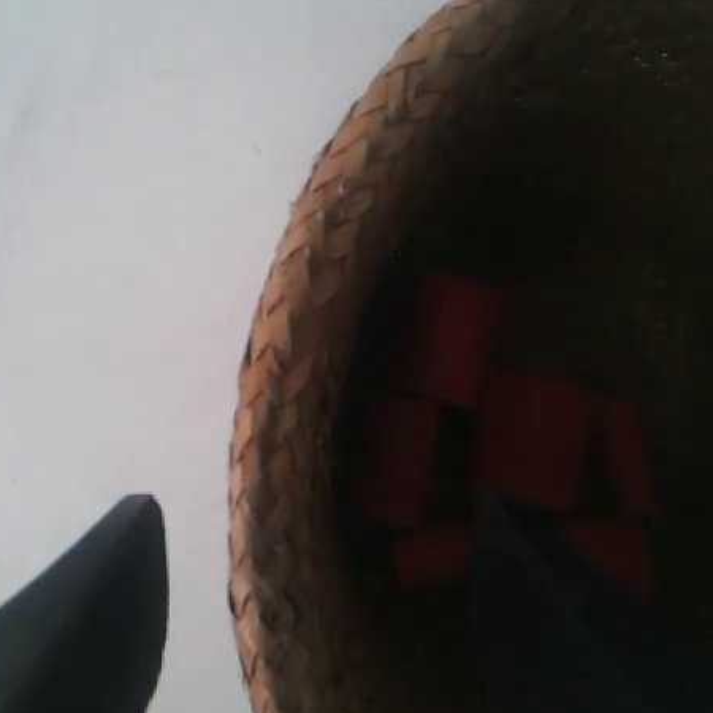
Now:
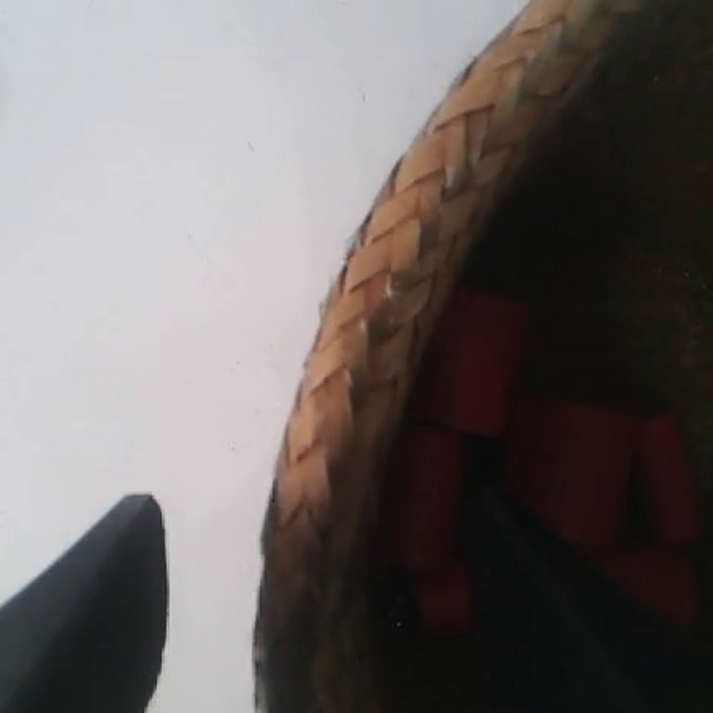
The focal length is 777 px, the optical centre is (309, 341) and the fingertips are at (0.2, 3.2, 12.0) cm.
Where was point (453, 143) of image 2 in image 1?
[395, 85]
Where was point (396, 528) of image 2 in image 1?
[376, 489]
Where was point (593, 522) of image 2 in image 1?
[555, 488]
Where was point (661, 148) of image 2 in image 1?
[610, 151]
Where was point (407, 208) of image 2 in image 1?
[359, 129]
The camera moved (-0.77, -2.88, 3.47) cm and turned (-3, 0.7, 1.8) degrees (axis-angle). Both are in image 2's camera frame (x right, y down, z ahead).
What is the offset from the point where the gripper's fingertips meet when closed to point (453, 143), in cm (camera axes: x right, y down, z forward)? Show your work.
Match in image 1: (395, 85)
Lens distortion: small
Without the rotation = (395, 85) rotated by (3, -0.7, -1.8) degrees = (378, 37)
Parallax in y = 37 - 143 = -106 px
Pixels from centre = 37 - 341 = -304 px
Depth = (focal length × move down - pixels from centre × move ahead) / parallax = (777 × (-2.88) - (-304) × 3.47) / (-106) = (-2237.76 - (-1054.88)) / (-106) = -1182.88 / (-106) = 11.2 cm
Right of the camera = (x - centre x) × depth / focal length = (453 - 309) × 11.2 / 777 = 2.1 cm
Down from the camera = (y - centre y) × depth / focal length = (143 - 341) × 11.2 / 777 = -2.9 cm
Offset = (right, down, depth) - fingertips = (2.1, -2.9, 11.2) - (0.2, 3.2, 12.0) = (1.9, -6.1, -0.8) cm
Between the fingers? no
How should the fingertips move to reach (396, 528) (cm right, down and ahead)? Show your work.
Match in image 1: (376, 489)
Lens distortion: small
Without the rotation = (376, 489) rotated by (3, -0.7, -1.8) degrees = (370, 445)
Parallax in y = 445 - 528 = -83 px
Pixels from centre = 445 - 341 = 104 px
Depth = (focal length × move down - pixels from centre × move ahead) / parallax = (777 × (-2.88) - 104 × 3.47) / (-83) = (-2237.76 - 360.88) / (-83) = -2598.64 / (-83) = 31.3 cm
Right of the camera = (x - centre x) × depth / focal length = (396 - 309) × 31.3 / 777 = 3.5 cm
Down from the camera = (y - centre y) × depth / focal length = (528 - 341) × 31.3 / 777 = 7.5 cm
Offset = (right, down, depth) - fingertips = (3.5, 7.5, 31.3) - (0.2, 3.2, 12.0) = (3.3, 4.3, 19.3) cm
Between the fingers? no
